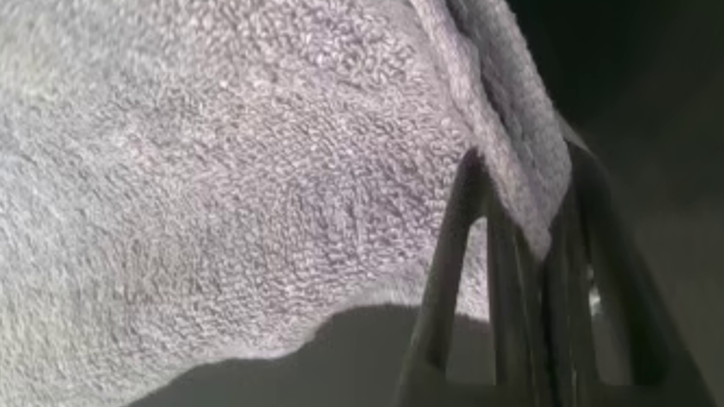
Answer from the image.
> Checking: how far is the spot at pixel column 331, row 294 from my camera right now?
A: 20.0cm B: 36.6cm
A
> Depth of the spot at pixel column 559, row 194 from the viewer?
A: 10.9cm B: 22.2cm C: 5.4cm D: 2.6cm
A
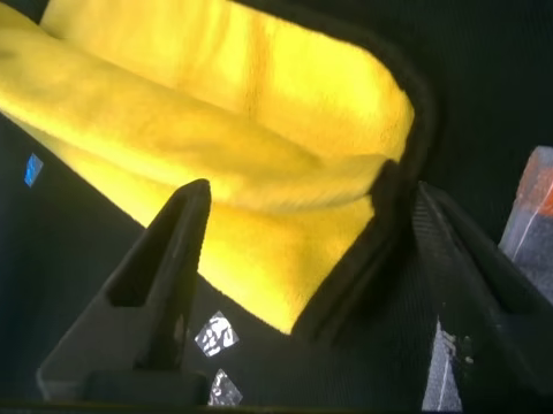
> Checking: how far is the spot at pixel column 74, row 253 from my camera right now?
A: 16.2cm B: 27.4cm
B
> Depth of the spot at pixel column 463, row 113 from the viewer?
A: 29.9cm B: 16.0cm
B
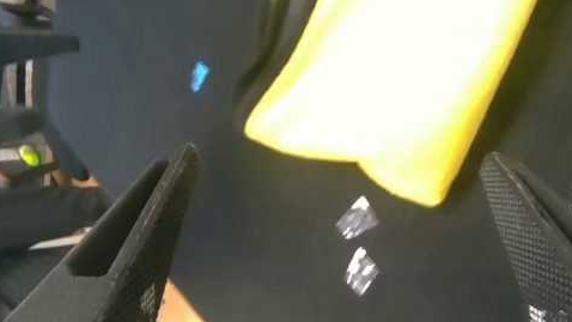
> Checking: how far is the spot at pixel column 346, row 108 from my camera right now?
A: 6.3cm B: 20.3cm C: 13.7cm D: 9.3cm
B
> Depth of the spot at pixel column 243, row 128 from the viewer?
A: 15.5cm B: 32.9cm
B
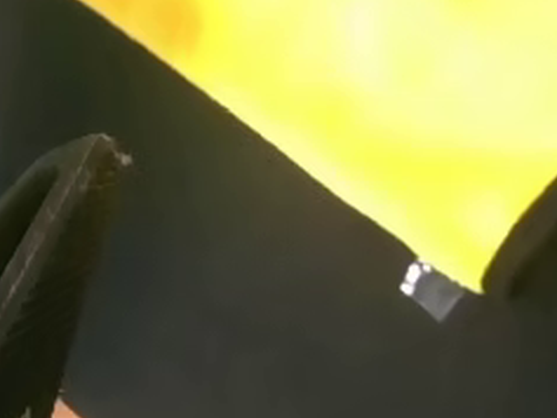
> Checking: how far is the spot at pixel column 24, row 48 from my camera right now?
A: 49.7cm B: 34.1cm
B
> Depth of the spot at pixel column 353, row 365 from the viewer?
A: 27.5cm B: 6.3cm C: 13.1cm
A
